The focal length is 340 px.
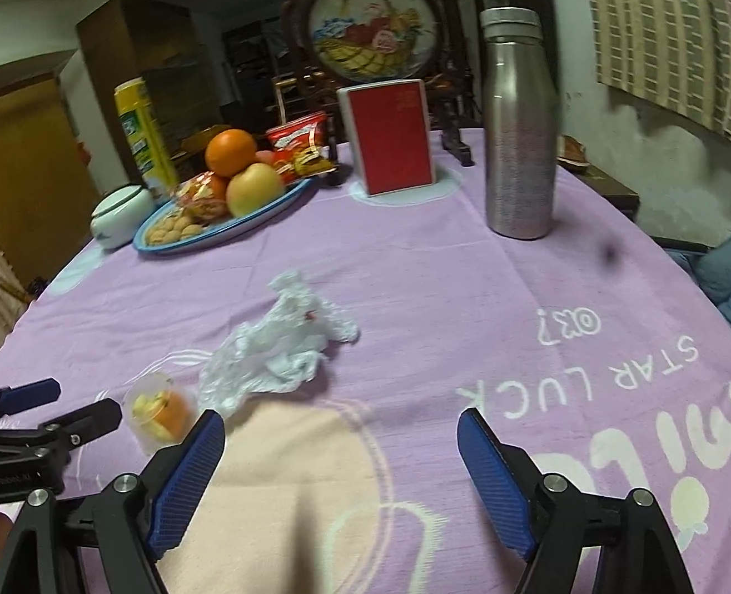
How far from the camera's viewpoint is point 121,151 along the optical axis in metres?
1.83

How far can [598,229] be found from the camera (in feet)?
0.95

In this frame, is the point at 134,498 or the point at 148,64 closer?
the point at 134,498

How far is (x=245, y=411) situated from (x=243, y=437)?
0.061 ft

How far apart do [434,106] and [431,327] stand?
1.342ft

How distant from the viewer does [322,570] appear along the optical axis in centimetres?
11.8

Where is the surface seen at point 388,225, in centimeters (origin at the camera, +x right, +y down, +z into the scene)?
(2.4, -7.5, 35.7)

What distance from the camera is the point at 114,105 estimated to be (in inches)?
63.24

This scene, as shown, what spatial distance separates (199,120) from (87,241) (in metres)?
1.46

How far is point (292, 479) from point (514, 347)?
0.16m

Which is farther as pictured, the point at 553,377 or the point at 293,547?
the point at 553,377

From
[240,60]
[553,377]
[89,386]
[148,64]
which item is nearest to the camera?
[553,377]

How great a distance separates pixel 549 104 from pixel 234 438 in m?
0.35

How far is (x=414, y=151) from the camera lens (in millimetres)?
405

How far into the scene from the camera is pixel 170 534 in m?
0.06

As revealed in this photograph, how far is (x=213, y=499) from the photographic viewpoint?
151 mm

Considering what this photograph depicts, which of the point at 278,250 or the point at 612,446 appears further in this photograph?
the point at 278,250

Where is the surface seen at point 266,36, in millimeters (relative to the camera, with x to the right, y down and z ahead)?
(-1356, -3886, 3825)

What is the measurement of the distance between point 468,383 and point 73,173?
108.34 inches

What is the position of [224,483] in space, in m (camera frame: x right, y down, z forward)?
(-0.078, 0.104, 0.159)

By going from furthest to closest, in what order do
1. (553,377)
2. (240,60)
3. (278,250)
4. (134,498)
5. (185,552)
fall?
(240,60), (278,250), (553,377), (185,552), (134,498)

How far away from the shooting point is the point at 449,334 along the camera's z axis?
223mm

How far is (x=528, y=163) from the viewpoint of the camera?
0.861ft
